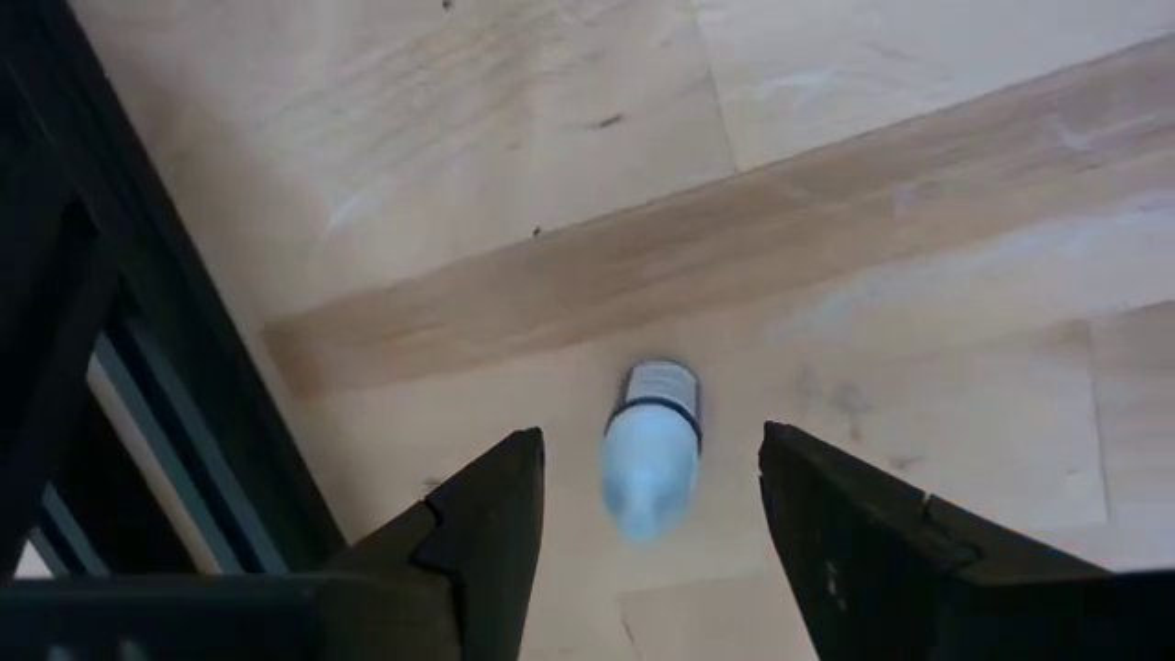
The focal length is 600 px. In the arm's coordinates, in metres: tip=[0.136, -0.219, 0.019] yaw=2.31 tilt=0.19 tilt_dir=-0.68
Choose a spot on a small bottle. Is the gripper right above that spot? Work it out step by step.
Small bottle: at (654, 430)
Spot straight below the gripper: (647, 440)
Offset right in the image ≈ 0.001 m
Offset up in the image ≈ 0.001 m
Image right, in the arm's axes = (cos(yaw), sin(yaw)) = (cos(2.31), sin(2.31)) = (-0.674, 0.739)
Image up, in the arm's axes = (-sin(yaw), cos(yaw)) = (-0.739, -0.674)
Move = offset right × image right + offset up × image up = 0.001 × (-0.674, 0.739) + 0.001 × (-0.739, -0.674) = (-0.001, 0.000) m
Target = tip + move = (0.136, -0.219) + (-0.001, 0.000) = (0.135, -0.219) m
Distance to move = √((-0.001)² + 0.000²) = 0.001 m
Lined up (within 0.02 m)? 0.001 < 0.02, so yes
